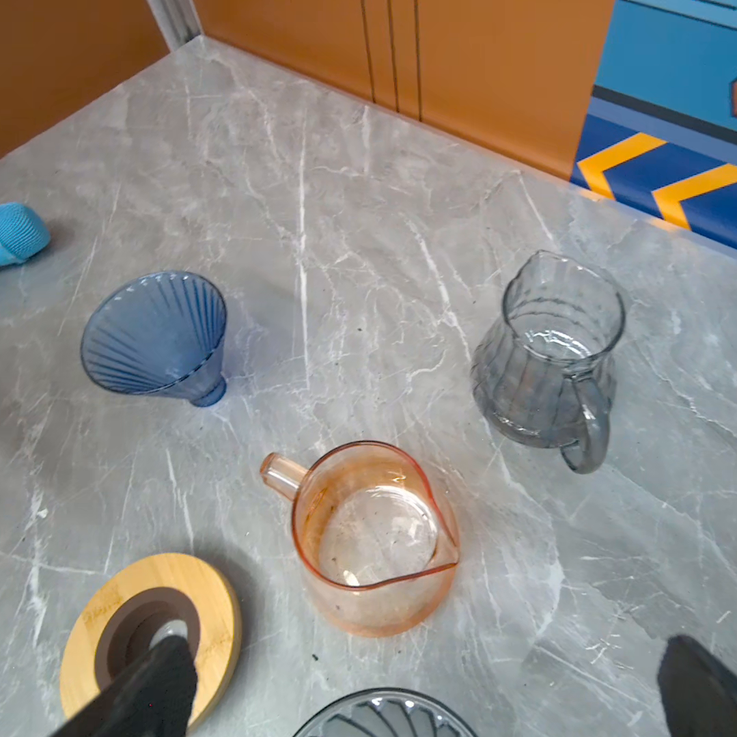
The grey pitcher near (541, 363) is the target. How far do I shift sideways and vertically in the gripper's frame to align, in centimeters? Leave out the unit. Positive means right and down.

7.0, 2.3

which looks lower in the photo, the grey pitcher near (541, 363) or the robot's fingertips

the robot's fingertips

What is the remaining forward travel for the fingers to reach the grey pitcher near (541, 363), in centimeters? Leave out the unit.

20.0

